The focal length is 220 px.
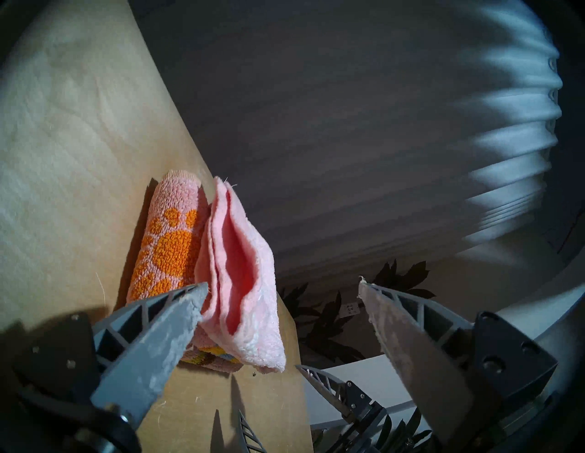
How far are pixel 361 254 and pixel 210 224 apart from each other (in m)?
1.37

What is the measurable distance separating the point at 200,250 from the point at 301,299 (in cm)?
145.4

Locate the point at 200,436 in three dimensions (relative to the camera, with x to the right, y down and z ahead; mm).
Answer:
(-84, 203, 172)

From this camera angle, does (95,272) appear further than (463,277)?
No

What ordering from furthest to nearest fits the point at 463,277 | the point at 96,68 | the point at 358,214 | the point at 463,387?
the point at 463,277 > the point at 358,214 > the point at 96,68 > the point at 463,387

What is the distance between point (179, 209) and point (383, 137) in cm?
99.1

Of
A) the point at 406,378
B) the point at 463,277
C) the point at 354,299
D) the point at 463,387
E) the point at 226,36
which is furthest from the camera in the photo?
the point at 463,277

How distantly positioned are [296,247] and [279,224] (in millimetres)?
207

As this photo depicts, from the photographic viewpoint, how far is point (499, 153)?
3.515 feet

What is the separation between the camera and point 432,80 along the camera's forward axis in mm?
803

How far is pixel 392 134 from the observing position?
93.9 cm

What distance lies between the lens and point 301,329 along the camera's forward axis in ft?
4.47

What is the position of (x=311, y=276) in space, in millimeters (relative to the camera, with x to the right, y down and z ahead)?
(158, 350, 1498)

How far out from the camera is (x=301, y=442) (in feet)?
1.50

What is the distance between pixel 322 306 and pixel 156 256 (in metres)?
1.29

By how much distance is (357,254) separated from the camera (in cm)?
141.9

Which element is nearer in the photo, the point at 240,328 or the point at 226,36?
the point at 240,328

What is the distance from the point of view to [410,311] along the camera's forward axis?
0.08 metres

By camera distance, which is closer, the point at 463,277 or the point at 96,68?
the point at 96,68

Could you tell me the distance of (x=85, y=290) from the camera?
12.2cm

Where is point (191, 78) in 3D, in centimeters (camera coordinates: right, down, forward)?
(-33.9, -51.2, 71.1)

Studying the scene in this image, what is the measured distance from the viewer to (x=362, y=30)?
668 millimetres

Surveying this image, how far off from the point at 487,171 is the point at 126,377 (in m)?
1.68
